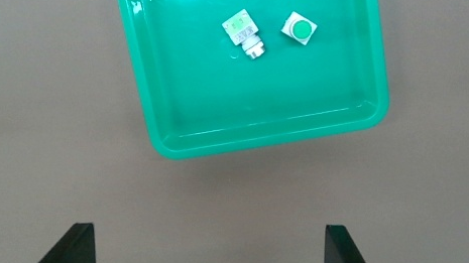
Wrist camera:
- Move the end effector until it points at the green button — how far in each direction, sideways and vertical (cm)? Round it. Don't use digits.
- right by ten centimetres, up by ten centimetres
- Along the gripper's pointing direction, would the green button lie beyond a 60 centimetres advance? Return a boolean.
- false
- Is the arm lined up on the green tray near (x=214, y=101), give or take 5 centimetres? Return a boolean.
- true
